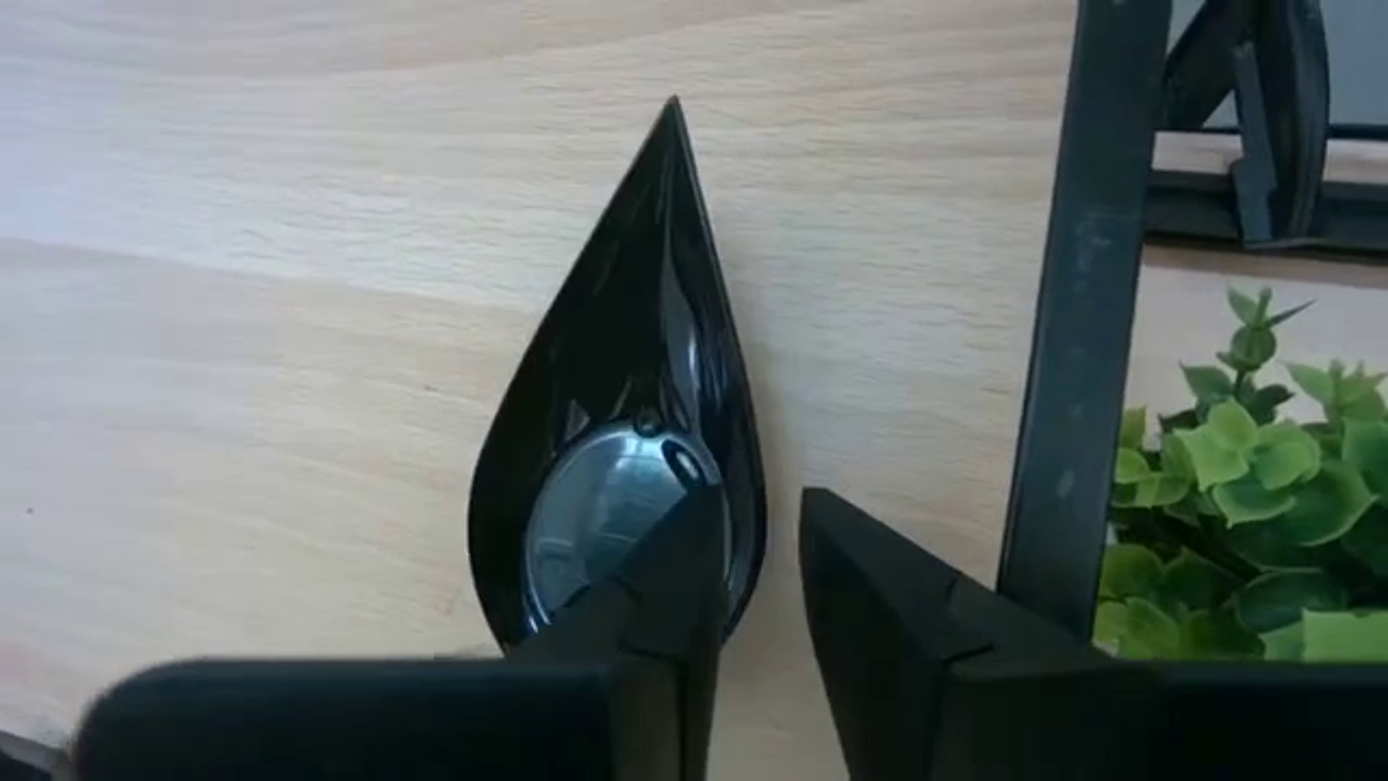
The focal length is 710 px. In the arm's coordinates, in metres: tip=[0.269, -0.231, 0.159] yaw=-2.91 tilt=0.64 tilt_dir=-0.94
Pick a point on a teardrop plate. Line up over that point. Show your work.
Teardrop plate: at (630, 413)
Spot straight below the gripper: (762, 510)
Error right in the picture ≈ -0.020 m
Error up in the picture ≈ 0.016 m
Picture right, in the arm's axes = (cos(yaw), sin(yaw)) = (cos(-2.91), sin(-2.91)) = (-0.973, -0.230)
Picture up, in the arm's axes = (-sin(yaw), cos(yaw)) = (0.230, -0.973)
Move = error right × picture right + error up × picture up = -0.020 × (-0.973, -0.230) + 0.016 × (0.230, -0.973) = (0.023, -0.011) m
New position = tip + move = (0.269, -0.231) + (0.023, -0.011) = (0.292, -0.242) m
Distance to move = √(0.023² + (-0.011)²) = 0.025 m
Lined up to begin with (within 0.02 m)? 0.025 ≥ 0.02, so no
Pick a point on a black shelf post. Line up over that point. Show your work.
Black shelf post: at (1085, 304)
Spot straight below the gripper: (762, 510)
Error right in the picture ≈ 0.045 m
Error up in the picture ≈ 0.025 m
Picture right, in the arm's axes = (cos(yaw), sin(yaw)) = (cos(-2.91), sin(-2.91)) = (-0.973, -0.230)
Picture up, in the arm's axes = (-sin(yaw), cos(yaw)) = (0.230, -0.973)
Move = error right × picture right + error up × picture up = 0.045 × (-0.973, -0.230) + 0.025 × (0.230, -0.973) = (-0.038, -0.035) m
New position = tip + move = (0.269, -0.231) + (-0.038, -0.035) = (0.231, -0.266) m
Distance to move = √((-0.038)² + (-0.035)²) = 0.052 m
Lined up to begin with (within 0.02 m)? 0.052 ≥ 0.02, so no
